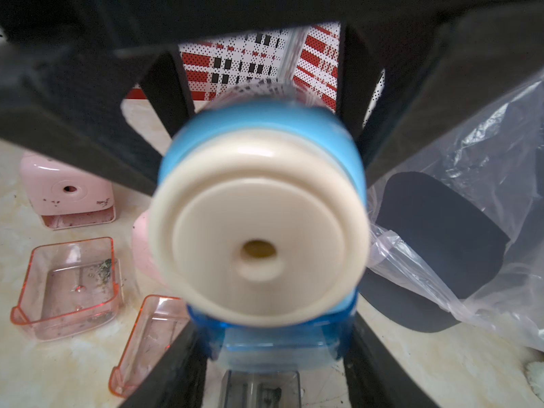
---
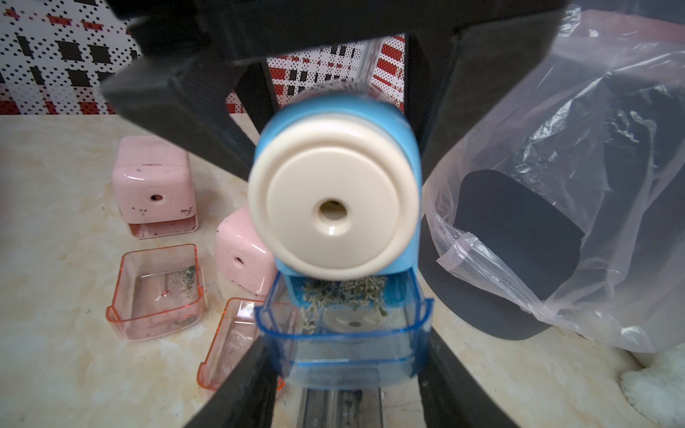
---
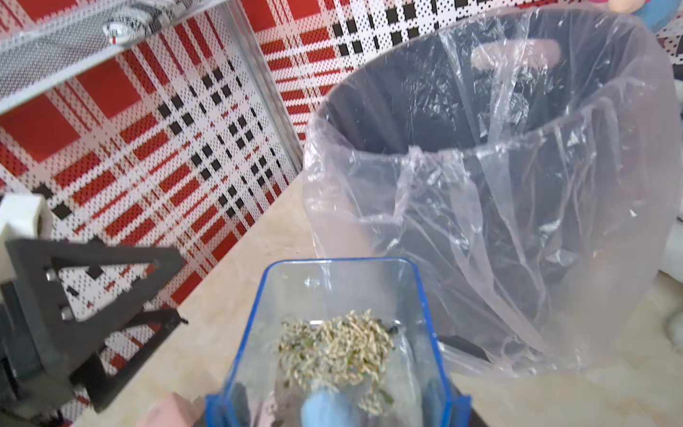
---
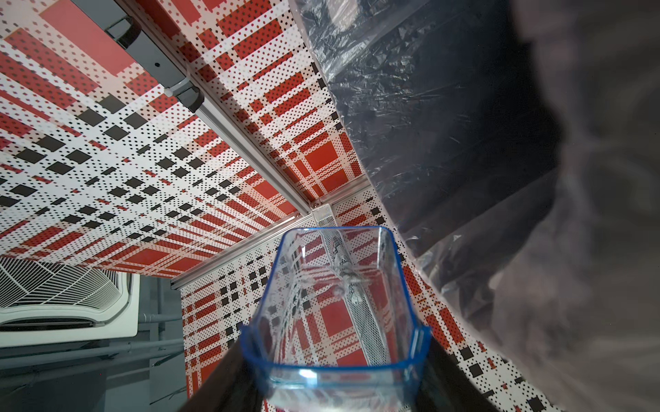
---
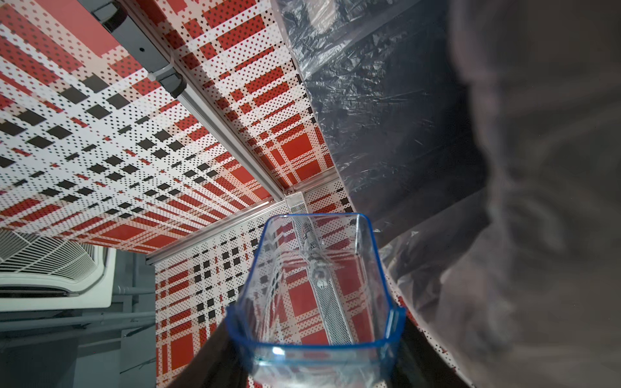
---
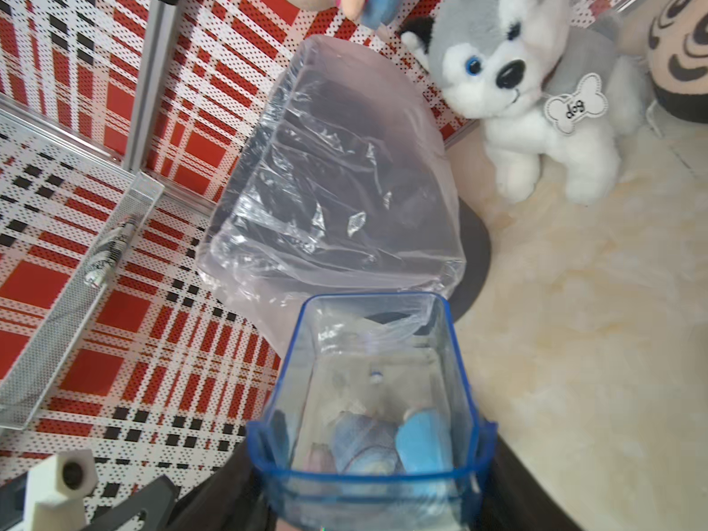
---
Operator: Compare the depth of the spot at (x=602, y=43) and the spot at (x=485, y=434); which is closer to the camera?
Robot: spot at (x=485, y=434)
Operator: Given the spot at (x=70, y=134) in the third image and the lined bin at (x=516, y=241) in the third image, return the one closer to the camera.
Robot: lined bin at (x=516, y=241) in the third image
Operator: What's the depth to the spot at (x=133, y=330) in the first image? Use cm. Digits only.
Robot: 18.2
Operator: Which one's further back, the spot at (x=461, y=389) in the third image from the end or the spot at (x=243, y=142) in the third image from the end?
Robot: spot at (x=243, y=142) in the third image from the end
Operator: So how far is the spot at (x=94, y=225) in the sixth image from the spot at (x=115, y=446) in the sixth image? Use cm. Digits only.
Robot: 41.8
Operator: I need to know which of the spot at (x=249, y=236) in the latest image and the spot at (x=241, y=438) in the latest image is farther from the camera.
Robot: spot at (x=241, y=438) in the latest image
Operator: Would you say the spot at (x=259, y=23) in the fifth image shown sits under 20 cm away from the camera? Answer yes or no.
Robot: no
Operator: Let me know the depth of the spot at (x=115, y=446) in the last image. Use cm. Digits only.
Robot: 57.7
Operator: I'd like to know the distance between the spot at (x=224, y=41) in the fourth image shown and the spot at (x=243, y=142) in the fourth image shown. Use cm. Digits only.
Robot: 14.1
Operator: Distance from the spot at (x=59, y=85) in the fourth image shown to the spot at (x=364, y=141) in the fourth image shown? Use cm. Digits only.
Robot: 36.6
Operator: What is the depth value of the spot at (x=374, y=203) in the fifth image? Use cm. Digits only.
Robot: 20.9
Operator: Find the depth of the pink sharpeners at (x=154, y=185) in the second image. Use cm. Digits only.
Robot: 20.0
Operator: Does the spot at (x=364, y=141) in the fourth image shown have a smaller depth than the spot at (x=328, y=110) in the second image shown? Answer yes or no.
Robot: no
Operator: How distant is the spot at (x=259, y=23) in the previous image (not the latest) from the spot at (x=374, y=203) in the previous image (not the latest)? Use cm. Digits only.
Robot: 30.2
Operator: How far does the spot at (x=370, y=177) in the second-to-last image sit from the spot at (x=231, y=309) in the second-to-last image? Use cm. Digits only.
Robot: 17.5
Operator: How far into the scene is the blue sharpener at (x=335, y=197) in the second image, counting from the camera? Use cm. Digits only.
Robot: 6.3
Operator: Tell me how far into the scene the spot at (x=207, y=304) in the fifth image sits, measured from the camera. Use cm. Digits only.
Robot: 67.3
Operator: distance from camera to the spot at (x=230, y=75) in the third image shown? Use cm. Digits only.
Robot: 70.5
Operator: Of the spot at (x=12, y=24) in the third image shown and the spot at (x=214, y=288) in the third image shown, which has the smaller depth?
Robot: spot at (x=12, y=24) in the third image shown
